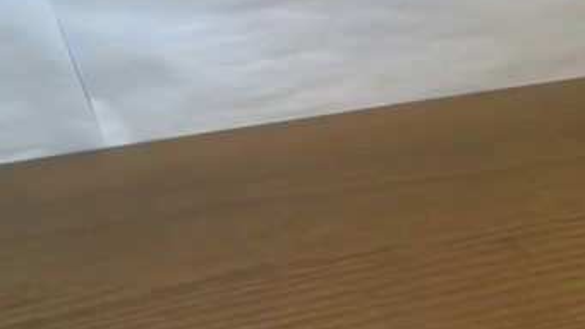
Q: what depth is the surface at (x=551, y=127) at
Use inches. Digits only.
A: 21.2
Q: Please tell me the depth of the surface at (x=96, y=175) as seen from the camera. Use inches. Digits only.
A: 23.8
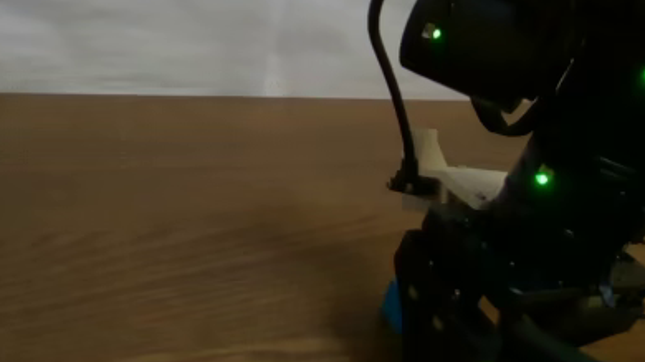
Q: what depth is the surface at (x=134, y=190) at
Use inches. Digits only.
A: 17.5
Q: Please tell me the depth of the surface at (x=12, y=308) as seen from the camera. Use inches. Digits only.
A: 12.2
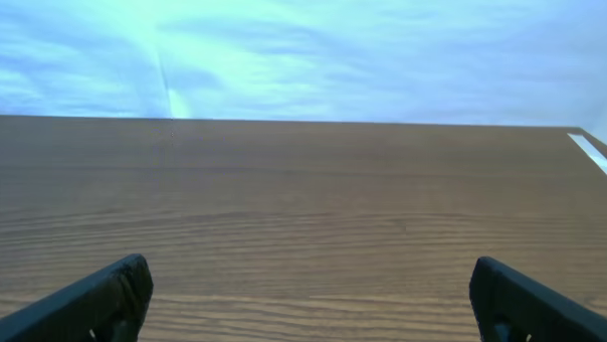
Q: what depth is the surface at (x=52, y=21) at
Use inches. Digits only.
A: 21.2
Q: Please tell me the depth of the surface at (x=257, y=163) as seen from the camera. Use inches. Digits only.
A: 20.4
